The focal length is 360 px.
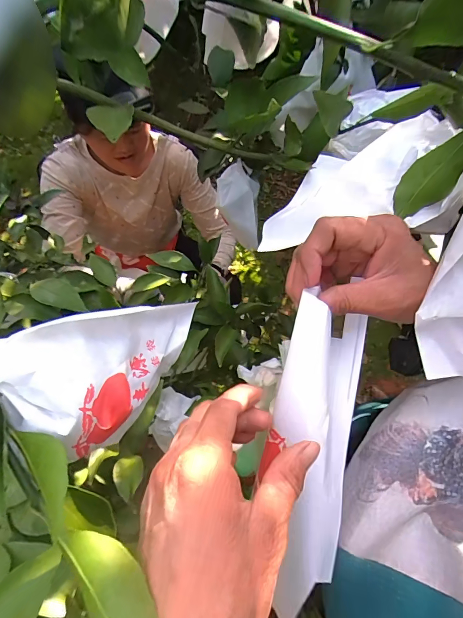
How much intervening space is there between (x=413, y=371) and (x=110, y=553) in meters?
0.281

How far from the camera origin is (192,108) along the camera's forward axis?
1.570 feet

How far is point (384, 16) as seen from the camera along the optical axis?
352mm

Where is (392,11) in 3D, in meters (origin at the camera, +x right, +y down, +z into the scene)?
(0.161, -0.299, 0.349)

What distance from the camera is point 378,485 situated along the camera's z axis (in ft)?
0.846

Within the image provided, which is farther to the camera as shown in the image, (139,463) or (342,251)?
(139,463)

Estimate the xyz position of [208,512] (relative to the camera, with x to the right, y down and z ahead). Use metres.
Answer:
(-0.010, 0.087, 0.155)

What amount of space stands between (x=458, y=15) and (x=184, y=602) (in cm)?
26.7

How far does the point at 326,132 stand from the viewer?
12.36 inches

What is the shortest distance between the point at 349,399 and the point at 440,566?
0.109 m

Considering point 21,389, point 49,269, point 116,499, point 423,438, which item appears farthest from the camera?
point 49,269

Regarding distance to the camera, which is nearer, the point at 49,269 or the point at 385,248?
the point at 385,248

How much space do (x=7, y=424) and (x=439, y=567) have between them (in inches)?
9.07

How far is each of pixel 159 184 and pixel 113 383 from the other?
0.817 m

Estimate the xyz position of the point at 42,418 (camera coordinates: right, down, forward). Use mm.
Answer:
(-96, 56, 183)

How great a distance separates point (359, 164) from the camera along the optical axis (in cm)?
26.2

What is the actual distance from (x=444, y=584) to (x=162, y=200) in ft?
3.027

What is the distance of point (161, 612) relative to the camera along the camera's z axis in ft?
0.458

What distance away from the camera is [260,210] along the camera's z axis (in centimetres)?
171.4

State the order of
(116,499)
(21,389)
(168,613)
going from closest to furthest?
(168,613) < (21,389) < (116,499)

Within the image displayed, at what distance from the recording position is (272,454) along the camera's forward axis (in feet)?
0.814

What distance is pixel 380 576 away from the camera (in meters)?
0.206

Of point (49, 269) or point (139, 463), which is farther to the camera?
point (49, 269)
